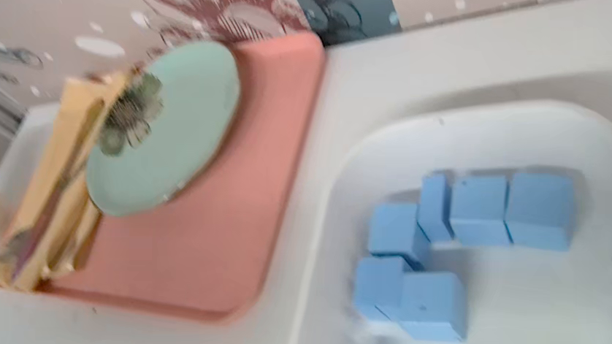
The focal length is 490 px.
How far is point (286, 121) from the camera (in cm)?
44.0
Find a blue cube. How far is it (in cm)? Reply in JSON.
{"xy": [542, 191], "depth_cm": 27.0}
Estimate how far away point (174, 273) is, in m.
0.423
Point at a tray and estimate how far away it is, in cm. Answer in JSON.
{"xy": [177, 261], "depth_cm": 42.8}
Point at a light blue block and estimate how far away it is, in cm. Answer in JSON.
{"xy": [396, 237], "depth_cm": 30.1}
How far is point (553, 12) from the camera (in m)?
0.360
